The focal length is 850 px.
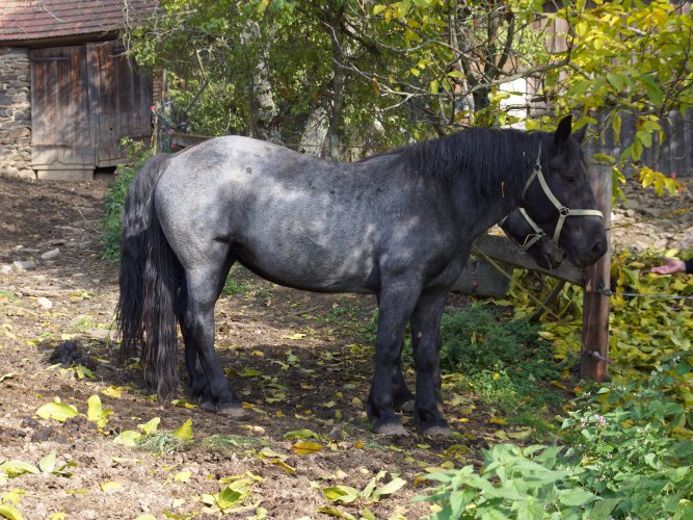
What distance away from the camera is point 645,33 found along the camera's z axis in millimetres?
5309

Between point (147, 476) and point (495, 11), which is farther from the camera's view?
point (495, 11)

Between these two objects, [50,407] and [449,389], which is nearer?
[50,407]

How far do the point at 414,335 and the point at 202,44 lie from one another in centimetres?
758

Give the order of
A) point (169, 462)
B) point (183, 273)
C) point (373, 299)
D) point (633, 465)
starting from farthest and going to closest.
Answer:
point (373, 299) → point (183, 273) → point (169, 462) → point (633, 465)

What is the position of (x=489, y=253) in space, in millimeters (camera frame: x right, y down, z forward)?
(1160, -55, 6923)

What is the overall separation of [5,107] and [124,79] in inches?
108

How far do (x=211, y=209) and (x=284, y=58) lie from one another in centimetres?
496

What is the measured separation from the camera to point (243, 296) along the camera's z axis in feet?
30.1

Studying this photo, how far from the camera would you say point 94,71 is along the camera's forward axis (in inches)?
693

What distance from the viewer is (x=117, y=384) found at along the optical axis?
567cm

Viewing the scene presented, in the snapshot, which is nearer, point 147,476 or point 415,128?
point 147,476

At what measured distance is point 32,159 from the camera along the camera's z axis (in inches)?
707

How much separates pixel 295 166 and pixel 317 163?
0.14 m

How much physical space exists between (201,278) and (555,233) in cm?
220

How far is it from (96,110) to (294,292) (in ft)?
33.8

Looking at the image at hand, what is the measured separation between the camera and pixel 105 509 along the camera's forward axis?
136 inches

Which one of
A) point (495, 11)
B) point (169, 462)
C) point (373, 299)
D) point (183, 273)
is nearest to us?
point (169, 462)

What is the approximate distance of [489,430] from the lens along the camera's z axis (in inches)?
215

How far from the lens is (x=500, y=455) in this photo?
279 centimetres

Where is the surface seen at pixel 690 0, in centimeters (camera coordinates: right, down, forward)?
(543, -409, 1354)

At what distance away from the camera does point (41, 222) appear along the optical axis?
12.5 metres

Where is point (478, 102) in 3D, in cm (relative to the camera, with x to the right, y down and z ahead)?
(116, -138, 751)
